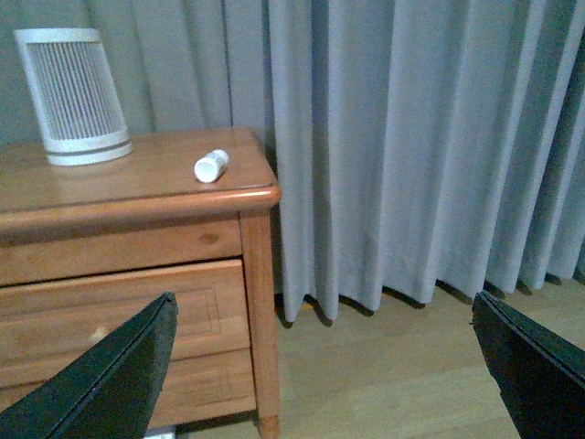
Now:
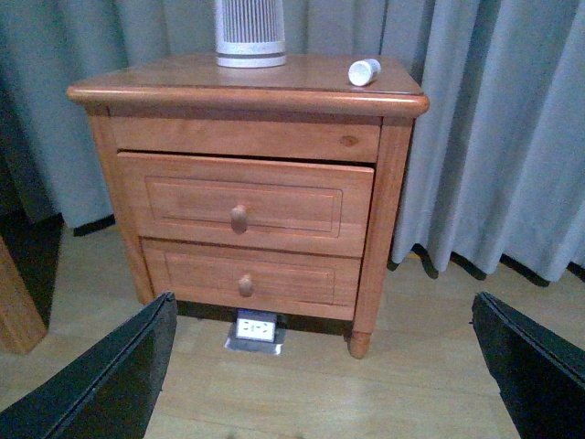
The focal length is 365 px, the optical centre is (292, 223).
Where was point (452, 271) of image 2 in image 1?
[343, 313]
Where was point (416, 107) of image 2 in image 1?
[268, 199]
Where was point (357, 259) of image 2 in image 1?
[246, 349]
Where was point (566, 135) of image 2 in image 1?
[407, 178]
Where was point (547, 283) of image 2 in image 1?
[424, 305]
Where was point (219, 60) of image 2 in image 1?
[51, 158]
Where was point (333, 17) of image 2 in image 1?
[176, 95]
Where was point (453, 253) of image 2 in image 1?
[341, 296]
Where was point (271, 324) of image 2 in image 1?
[169, 434]
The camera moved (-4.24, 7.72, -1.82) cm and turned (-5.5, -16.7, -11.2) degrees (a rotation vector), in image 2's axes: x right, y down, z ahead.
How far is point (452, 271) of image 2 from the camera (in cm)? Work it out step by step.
Match in image 1: (343, 313)
Lens distortion: small
Without the rotation = (343, 313) rotated by (5.5, 16.7, 11.2) degrees = (439, 302)
Shift in y = 302 − 271 = 31 px
Pixels from centre = 302 − 223 = 79 px
Depth = (focal length × move down − pixels from centre × move ahead) / shift = (365 × 7.72 − 79 × (-1.82)) / 31 = (2817.8 − (-143.78)) / 31 = 2961.58 / 31 = 95.5 cm
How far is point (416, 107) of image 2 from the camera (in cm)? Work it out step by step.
Match in image 1: (268, 199)
Lens distortion: small
Without the rotation = (268, 199) rotated by (5.5, 16.7, 11.2) degrees = (385, 169)
Shift in y = 169 − 107 = 62 px
Pixels from centre = 169 − 223 = -54 px
Depth = (focal length × move down − pixels from centre × move ahead) / shift = (365 × 7.72 − (-54) × (-1.82)) / 62 = (2817.8 − 98.28) / 62 = 2719.52 / 62 = 43.9 cm
